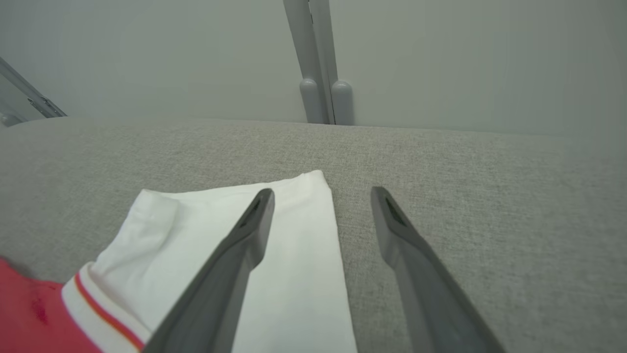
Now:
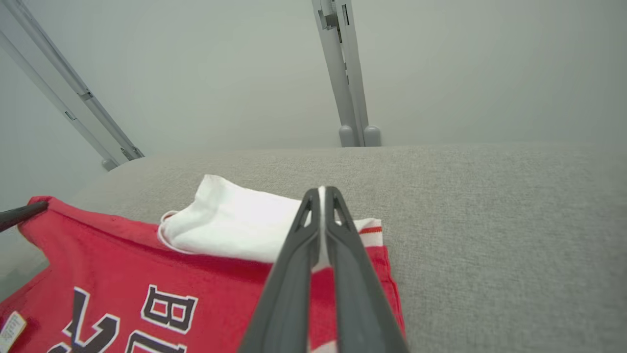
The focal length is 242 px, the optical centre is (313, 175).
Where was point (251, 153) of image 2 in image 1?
[152, 131]
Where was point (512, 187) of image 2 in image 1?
[581, 263]
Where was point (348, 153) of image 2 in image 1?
[299, 148]
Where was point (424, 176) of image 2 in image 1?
[427, 218]
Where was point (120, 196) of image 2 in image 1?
out of view
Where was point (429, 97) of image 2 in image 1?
[420, 48]
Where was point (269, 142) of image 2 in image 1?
[210, 94]
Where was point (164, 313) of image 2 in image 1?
out of view
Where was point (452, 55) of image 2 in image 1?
out of view
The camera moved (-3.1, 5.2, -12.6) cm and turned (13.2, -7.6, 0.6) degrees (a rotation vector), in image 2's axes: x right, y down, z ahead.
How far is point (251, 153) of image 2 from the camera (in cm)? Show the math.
Match in image 1: (152, 131)
Lens distortion: small
With the camera's turn undone = (152, 131) rotated by (-13.2, 7.6, -0.6) degrees = (196, 190)
Disparity in x = 196 - 251 = -55 px
Pixels from centre = 196 - 313 = -117 px
Depth = (focal length * move right - pixels from centre * move ahead) / disparity = (242 * (-3.1) - (-117) * (-12.6)) / (-55) = (-750.2 - 1474.2) / (-55) = -2224.4 / (-55) = 40.4 cm
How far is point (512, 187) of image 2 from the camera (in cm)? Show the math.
Match in image 1: (581, 263)
Lens distortion: too large to triangulate
Depth ≈ 20.4 cm
